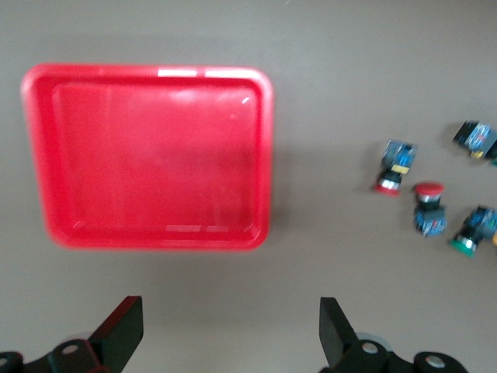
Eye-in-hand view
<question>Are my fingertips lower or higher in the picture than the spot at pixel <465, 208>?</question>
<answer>Lower.</answer>
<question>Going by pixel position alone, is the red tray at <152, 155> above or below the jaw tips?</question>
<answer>Above.</answer>
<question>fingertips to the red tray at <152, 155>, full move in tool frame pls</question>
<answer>Left 5.4 in, up 3.5 in and forward 11.5 in.</answer>
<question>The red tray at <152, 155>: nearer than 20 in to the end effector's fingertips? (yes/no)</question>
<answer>Yes.</answer>
